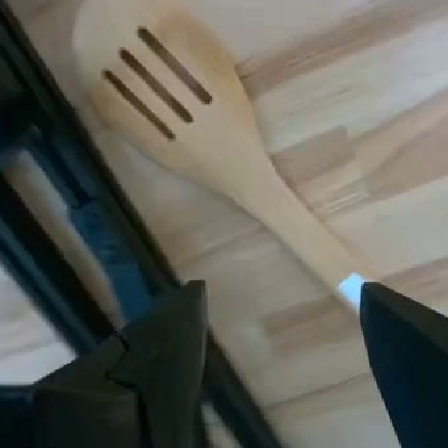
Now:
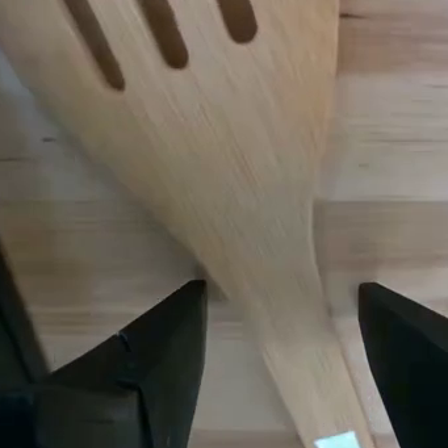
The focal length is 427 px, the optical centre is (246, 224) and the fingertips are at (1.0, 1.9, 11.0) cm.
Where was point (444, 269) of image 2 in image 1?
[351, 163]
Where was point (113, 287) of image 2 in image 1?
[206, 231]
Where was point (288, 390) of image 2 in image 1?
[309, 256]
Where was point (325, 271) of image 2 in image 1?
[294, 186]
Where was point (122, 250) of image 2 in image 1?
[204, 210]
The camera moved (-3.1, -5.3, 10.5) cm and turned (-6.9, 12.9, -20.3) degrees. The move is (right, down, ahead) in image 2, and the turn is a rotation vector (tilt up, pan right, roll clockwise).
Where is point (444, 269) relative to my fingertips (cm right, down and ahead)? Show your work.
Match in image 1: (351, 163)
Lens distortion: small
Without the rotation = (351, 163) rotated by (6.9, -12.9, 20.3) degrees = (279, 137)
Disparity in x = 279 − 444 = -165 px
Pixels from centre = 279 − 246 = 33 px
Depth = (focal length × move right − pixels from centre × move ahead) / disparity = (427 × (-3.1) − 33 × 10.5) / (-165) = (-1323.7 − 346.5) / (-165) = -1670.2 / (-165) = 10.1 cm
Right of the camera = (x − centre x) × depth / focal length = (444 − 246) × 10.1 / 427 = 4.7 cm
Down from the camera = (y − centre y) × depth / focal length = (269 − 224) × 10.1 / 427 = 1.1 cm
Offset = (right, down, depth) − fingertips = (4.7, 1.1, 10.1) − (1.0, 1.9, 11.0) = (3.7, -0.8, -0.9) cm
Between the fingers? maybe
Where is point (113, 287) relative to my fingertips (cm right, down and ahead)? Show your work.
Match in image 1: (206, 231)
Lens distortion: small
Without the rotation = (206, 231) rotated by (6.9, -12.9, 20.3) degrees = (116, 147)
Disparity in y = 147 − 287 = -140 px
Pixels from centre = 147 − 224 = -77 px
Depth = (focal length × move down − pixels from centre × move ahead) / disparity = (427 × (-5.3) − (-77) × 10.5) / (-140) = (-2263.1 − (-808.5)) / (-140) = -1454.6 / (-140) = 10.4 cm
Right of the camera = (x − centre x) × depth / focal length = (113 − 246) × 10.4 / 427 = -3.2 cm
Down from the camera = (y − centre y) × depth / focal length = (287 − 224) × 10.4 / 427 = 1.5 cm
Offset = (right, down, depth) − fingertips = (-3.2, 1.5, 10.4) − (1.0, 1.9, 11.0) = (-4.2, -0.4, -0.6) cm
Between the fingers? maybe
